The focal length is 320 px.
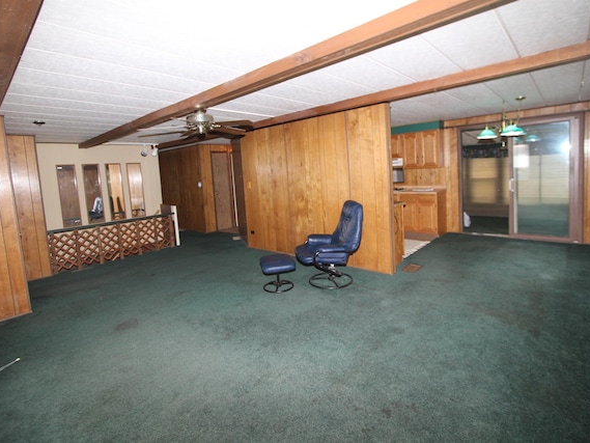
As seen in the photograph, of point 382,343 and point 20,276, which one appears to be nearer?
point 382,343

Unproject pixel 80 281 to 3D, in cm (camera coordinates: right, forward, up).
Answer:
(-336, 506, -94)

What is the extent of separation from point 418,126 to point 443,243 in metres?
2.69

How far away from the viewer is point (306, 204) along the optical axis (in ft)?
17.8

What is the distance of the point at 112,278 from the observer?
5.09 m

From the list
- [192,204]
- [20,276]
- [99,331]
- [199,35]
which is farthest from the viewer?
[192,204]

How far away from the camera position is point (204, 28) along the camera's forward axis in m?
2.01

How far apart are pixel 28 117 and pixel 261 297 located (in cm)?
373

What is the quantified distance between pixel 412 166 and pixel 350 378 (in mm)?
6015

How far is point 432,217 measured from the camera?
21.6ft

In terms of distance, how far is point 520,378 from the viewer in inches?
86.4

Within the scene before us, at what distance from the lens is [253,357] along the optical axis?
263 cm

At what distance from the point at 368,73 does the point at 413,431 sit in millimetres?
2946

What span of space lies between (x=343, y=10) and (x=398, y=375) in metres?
2.42

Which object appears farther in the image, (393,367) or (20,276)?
(20,276)

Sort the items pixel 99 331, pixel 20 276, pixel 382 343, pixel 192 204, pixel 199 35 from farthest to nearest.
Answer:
pixel 192 204
pixel 20 276
pixel 99 331
pixel 382 343
pixel 199 35

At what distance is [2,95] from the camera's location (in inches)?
109

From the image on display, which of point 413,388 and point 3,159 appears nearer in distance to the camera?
point 413,388

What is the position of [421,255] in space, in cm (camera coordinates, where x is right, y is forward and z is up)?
(208, 531, -56)

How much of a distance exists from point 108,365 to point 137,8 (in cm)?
259

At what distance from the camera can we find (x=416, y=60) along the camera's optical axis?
286 centimetres

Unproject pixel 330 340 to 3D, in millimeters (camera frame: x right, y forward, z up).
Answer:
(309, 2820, -1039)

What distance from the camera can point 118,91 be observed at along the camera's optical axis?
3.22 m
